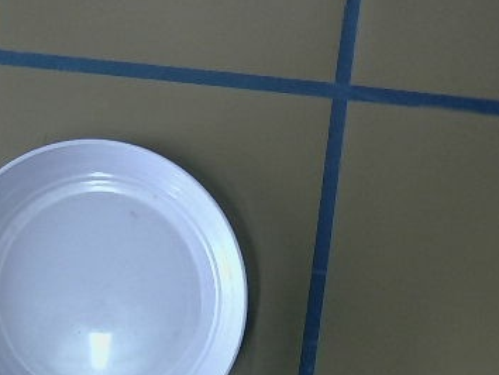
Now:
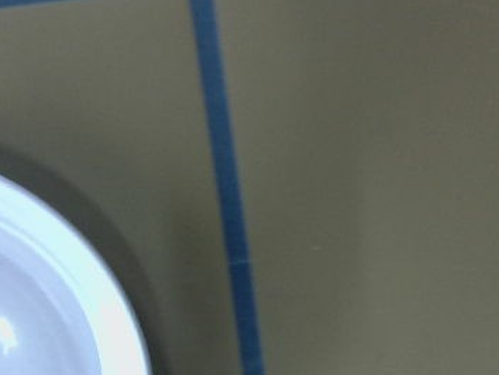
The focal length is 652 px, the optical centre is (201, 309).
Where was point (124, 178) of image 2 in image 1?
[261, 202]
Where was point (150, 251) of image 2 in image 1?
[264, 252]
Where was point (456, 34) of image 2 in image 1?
[493, 167]
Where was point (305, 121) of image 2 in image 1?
[383, 196]
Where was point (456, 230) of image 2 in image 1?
[468, 291]
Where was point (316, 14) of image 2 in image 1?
[406, 134]
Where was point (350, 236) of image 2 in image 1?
[396, 276]
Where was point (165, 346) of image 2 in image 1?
[256, 315]
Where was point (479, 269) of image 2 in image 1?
[479, 322]
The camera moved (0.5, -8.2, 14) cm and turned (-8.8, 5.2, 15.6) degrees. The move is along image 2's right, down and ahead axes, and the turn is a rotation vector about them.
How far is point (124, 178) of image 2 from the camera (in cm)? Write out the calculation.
Same point in image 1: (261, 202)
Lens distortion: small
With the camera's turn undone = (261, 202) rotated by (8.8, -5.2, -15.6) degrees = (157, 92)
Shift in y = 92 - 178 = -86 px
Pixels from centre = 92 - 309 = -217 px
Depth = (focal length * move down - pixels from centre * move ahead) / shift = (652 * (-8.2) - (-217) * 14) / (-86) = (-5346.4 - (-3038)) / (-86) = -2308.4 / (-86) = 26.8 cm
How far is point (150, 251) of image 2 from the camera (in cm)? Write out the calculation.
Same point in image 1: (264, 252)
Lens distortion: small
With the camera's turn undone = (264, 252) rotated by (8.8, -5.2, -15.6) degrees = (174, 143)
Shift in y = 143 - 251 = -108 px
Pixels from centre = 143 - 309 = -166 px
Depth = (focal length * move down - pixels from centre * move ahead) / shift = (652 * (-8.2) - (-166) * 14) / (-108) = (-5346.4 - (-2324)) / (-108) = -3022.4 / (-108) = 28.0 cm
